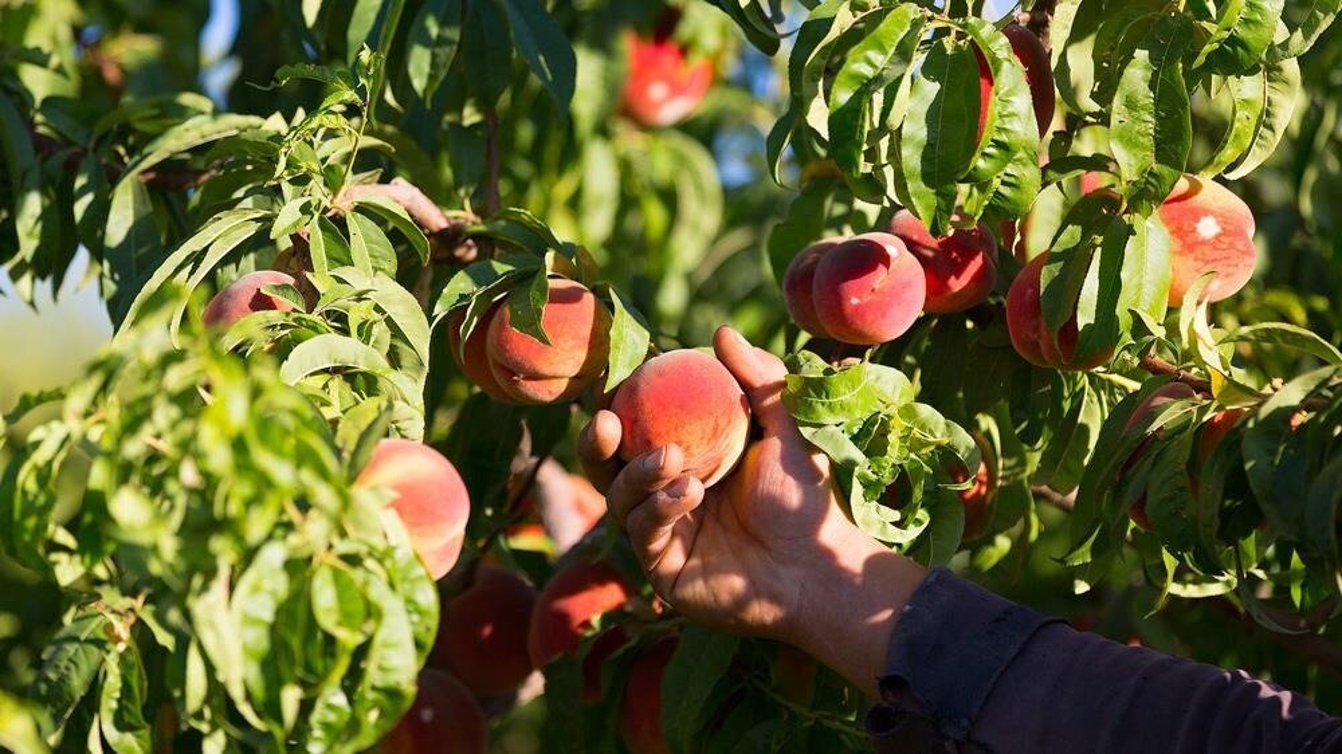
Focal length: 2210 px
Question: What's the actual width across the green leaf at pixel 1153,114?
Answer: 4.1 centimetres

Question: For the red peach at pixel 685,412, is its width over 16 centimetres? Write 1 for yes and 0 for no.
Answer: 0

Question: Guess how far the red peach at pixel 685,412 is from the lens.
Answer: 121.2 centimetres

Question: What length does the shirt cuff at pixel 946,660 have?
Answer: 10.3 centimetres

